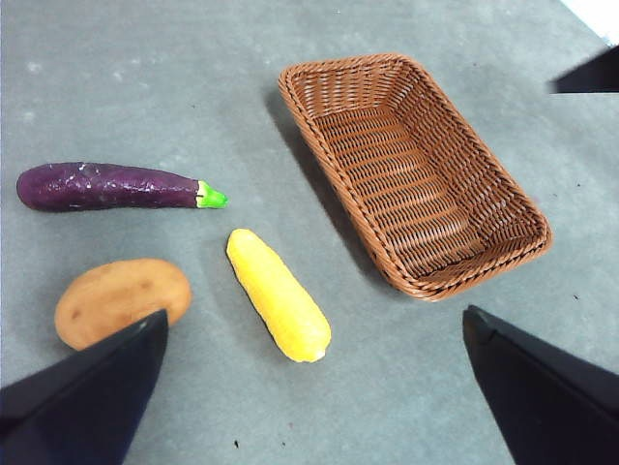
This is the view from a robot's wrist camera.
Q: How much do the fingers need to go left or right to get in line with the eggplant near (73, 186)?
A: 0.202 m left
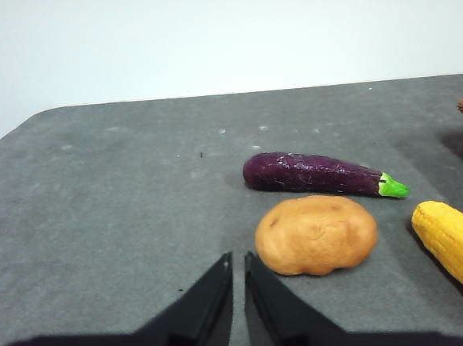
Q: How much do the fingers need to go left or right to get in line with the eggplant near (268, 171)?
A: 0.032 m right
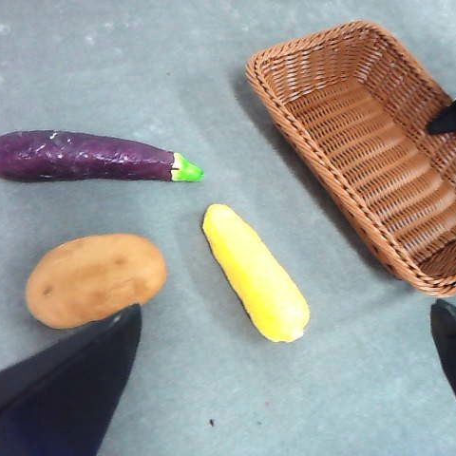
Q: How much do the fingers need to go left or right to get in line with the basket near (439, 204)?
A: 0.166 m right
